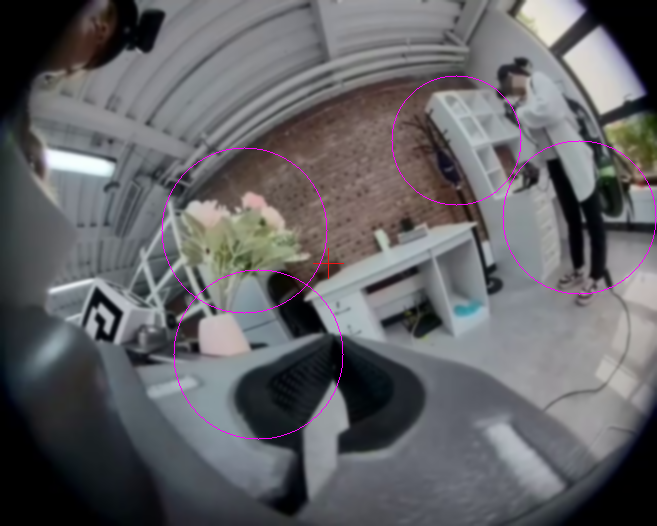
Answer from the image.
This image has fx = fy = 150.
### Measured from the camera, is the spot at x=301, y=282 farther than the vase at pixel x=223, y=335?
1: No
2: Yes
2

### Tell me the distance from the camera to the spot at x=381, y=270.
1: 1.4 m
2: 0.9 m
2

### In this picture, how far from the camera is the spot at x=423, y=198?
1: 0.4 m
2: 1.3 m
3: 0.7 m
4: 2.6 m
2

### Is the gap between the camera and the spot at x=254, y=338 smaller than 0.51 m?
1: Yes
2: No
2

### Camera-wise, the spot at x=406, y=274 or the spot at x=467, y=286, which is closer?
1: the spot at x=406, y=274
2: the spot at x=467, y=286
2

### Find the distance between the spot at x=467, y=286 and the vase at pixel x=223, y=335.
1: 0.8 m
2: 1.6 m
2

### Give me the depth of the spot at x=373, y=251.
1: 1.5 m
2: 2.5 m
1

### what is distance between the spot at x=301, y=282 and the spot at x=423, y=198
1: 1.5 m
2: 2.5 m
1

